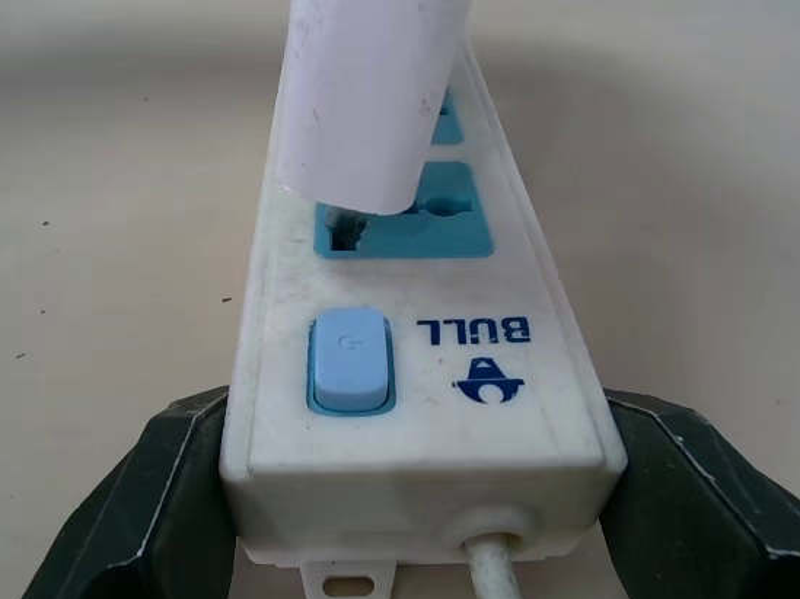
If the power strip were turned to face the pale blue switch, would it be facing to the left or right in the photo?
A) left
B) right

A

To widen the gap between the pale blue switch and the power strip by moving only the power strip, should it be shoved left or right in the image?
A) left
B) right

B

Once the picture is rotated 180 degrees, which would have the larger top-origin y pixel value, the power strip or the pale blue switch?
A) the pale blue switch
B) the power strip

A

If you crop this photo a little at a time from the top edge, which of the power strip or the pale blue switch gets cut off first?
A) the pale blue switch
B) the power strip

A

